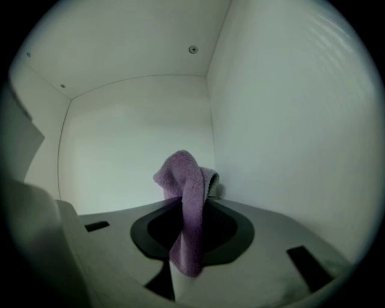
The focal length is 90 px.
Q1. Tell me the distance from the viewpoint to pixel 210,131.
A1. 15.1 centimeters

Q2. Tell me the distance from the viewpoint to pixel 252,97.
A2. 5.4 centimeters

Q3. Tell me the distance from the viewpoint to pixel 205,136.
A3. 15.0 centimeters

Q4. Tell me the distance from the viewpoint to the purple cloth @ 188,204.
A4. 8.3 centimeters

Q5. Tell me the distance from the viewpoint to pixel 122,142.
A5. 13.1 centimeters

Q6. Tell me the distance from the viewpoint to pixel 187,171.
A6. 9.4 centimeters

